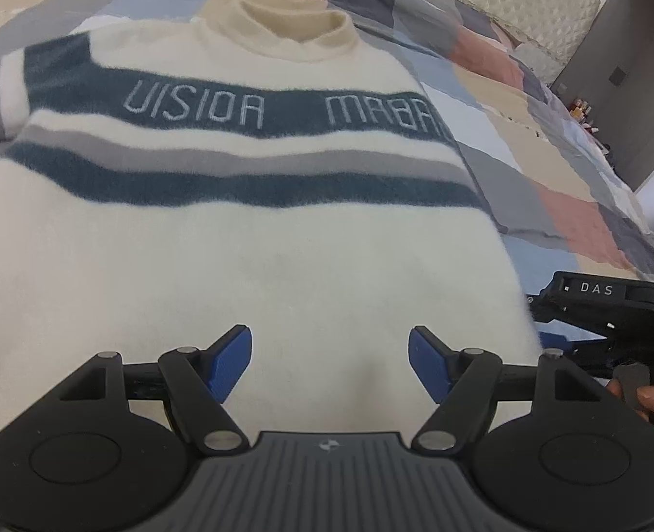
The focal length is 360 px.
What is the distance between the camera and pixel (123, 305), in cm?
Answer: 18.2 centimetres
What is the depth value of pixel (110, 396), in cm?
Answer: 7.0 centimetres
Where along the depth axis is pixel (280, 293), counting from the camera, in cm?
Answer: 21.9 centimetres
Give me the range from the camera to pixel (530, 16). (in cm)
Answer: 103.4 centimetres
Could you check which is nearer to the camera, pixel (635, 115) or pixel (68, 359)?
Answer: pixel (68, 359)
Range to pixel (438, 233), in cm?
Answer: 29.3 centimetres
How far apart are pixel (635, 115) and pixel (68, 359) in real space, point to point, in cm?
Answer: 212.5 centimetres
